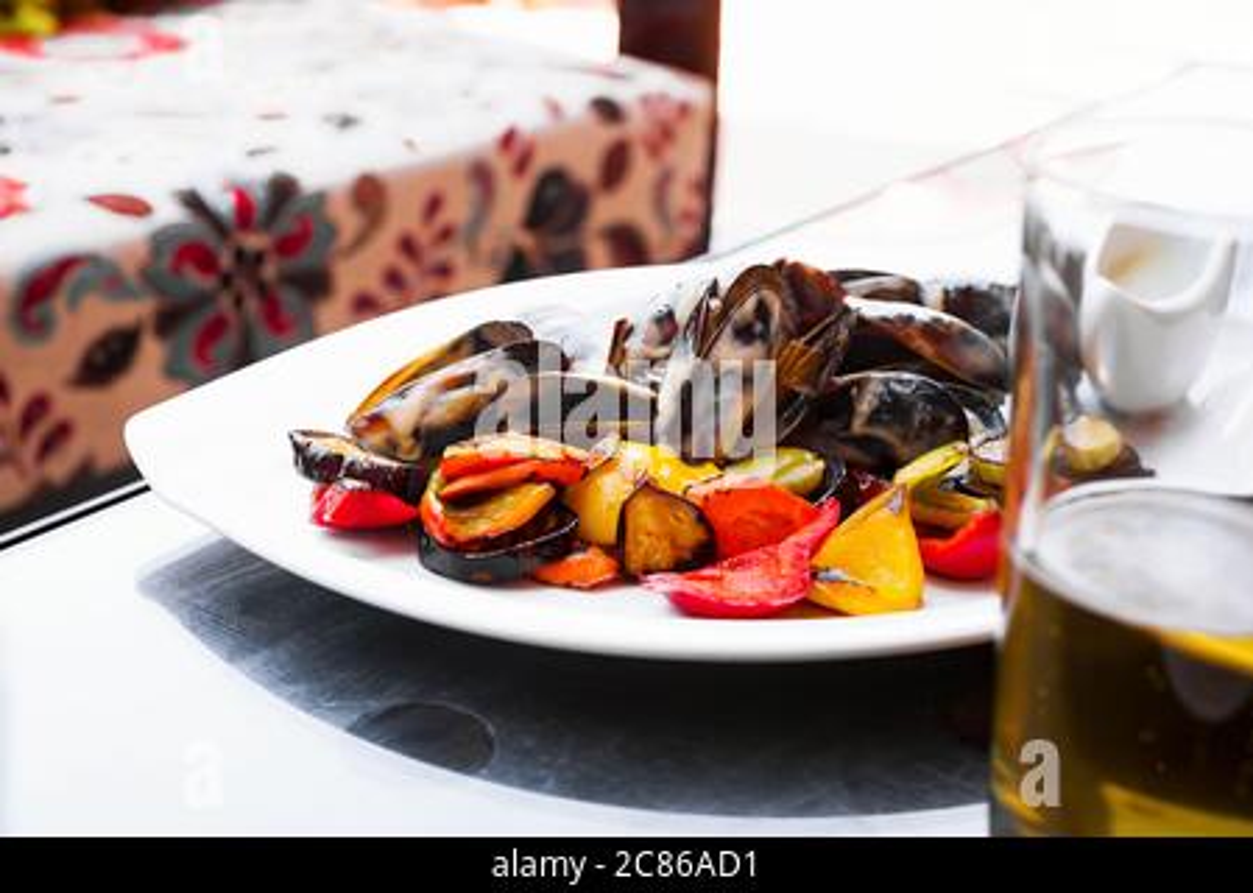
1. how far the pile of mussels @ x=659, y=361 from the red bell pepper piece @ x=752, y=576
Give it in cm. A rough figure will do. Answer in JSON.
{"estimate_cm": 11}
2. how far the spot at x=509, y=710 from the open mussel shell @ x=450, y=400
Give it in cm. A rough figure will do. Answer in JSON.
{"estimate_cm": 10}
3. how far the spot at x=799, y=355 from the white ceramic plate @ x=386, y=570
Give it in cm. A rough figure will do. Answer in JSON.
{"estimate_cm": 14}
